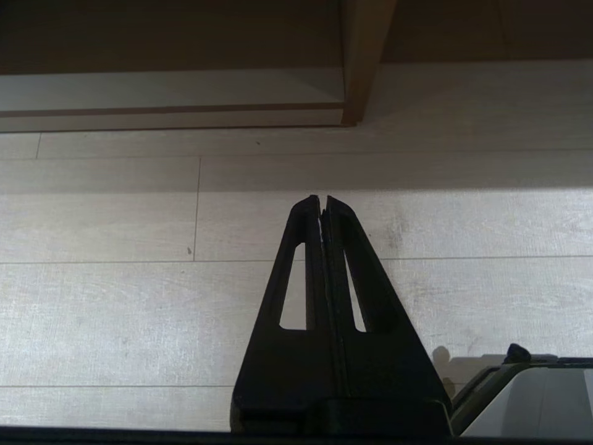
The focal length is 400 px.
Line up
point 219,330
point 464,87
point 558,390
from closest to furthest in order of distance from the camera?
1. point 558,390
2. point 219,330
3. point 464,87

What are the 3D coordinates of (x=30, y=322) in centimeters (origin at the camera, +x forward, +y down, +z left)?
(64.3, 16.5, 43.6)

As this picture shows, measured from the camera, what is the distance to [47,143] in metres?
0.738

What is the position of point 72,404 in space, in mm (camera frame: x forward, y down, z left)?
(607, 282, 347)

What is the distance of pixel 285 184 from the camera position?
0.716 meters

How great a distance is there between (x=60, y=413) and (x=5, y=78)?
22.59 inches

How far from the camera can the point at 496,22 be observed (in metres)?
0.811

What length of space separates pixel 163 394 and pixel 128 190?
35.1 cm

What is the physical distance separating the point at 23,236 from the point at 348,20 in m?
0.651

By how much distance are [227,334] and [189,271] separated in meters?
0.121

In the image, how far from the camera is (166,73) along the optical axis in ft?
2.274

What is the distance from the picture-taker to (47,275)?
2.188 ft

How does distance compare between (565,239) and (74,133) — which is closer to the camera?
(565,239)

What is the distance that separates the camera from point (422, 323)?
25.37 inches

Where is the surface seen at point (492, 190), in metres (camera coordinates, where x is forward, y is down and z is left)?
(0.712, -0.057, -0.344)

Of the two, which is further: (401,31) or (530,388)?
(401,31)

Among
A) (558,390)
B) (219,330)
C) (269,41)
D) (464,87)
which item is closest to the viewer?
(558,390)

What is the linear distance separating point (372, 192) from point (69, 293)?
0.542m

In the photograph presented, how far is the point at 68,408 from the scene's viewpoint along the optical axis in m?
0.605

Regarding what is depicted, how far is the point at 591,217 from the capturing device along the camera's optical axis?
27.41 inches

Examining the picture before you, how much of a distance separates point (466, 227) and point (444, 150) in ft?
0.478

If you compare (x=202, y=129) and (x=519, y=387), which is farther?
(x=202, y=129)

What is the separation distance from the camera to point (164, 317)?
646 mm
